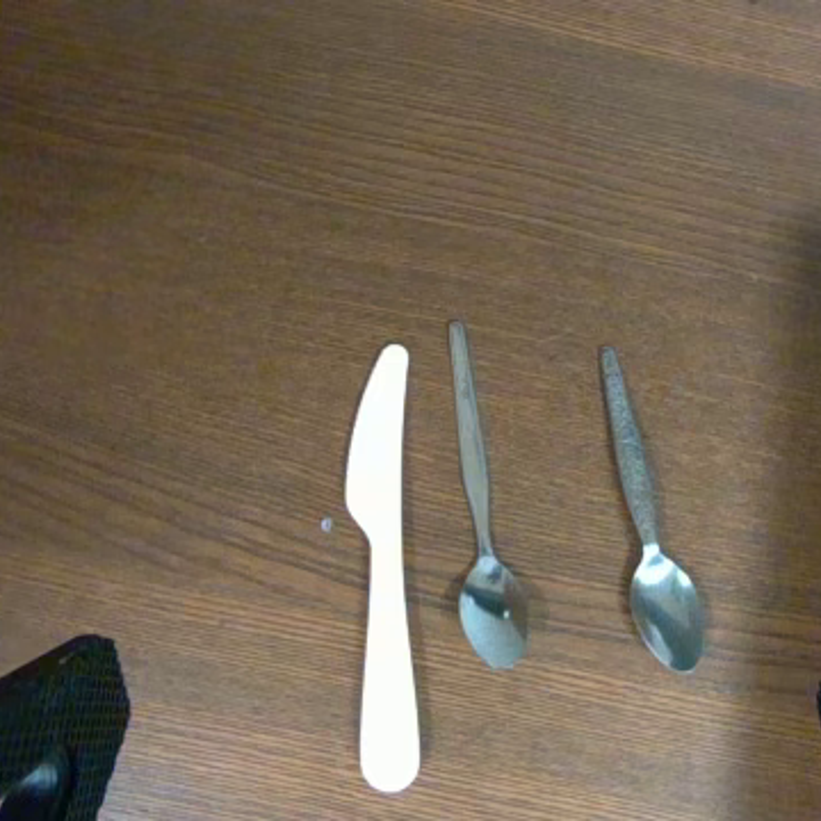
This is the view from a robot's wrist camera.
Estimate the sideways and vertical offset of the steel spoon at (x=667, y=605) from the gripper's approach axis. right by 76 mm, then down by 128 mm
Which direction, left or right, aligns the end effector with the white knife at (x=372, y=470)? left
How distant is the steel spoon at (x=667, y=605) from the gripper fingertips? ~220 mm
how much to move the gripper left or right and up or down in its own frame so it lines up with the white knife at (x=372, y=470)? left by 43 mm, then down by 83 mm
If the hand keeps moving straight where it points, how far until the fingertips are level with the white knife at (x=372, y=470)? ~192 mm
